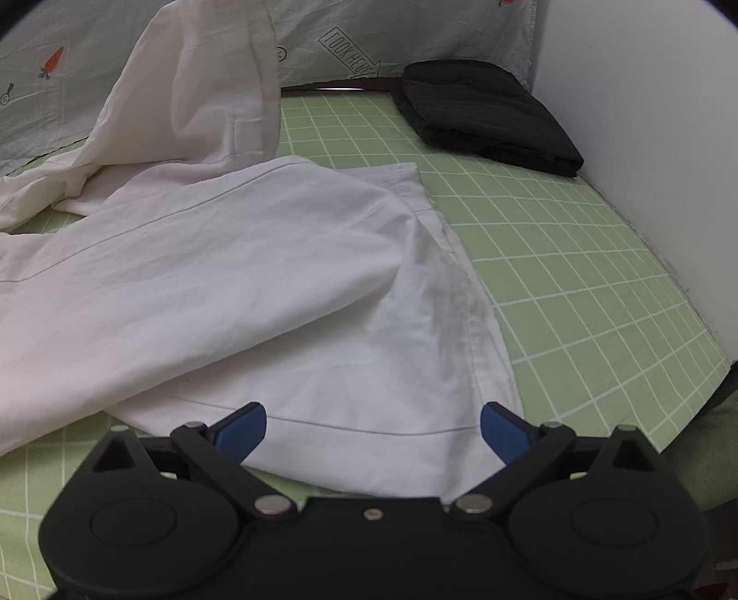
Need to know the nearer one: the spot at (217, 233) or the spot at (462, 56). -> spot at (217, 233)
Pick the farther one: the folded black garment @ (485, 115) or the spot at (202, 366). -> folded black garment @ (485, 115)
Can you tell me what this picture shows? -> A black gripper with blue fingertips faces a rumpled piece of white cloth on a green surface with a white grid pattern, with a folded black cloth further back.
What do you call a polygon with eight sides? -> A polygon with eight sides is called an octagon.
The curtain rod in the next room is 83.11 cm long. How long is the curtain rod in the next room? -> 83.11 cm
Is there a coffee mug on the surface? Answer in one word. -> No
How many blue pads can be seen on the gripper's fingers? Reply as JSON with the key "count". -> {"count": 2}
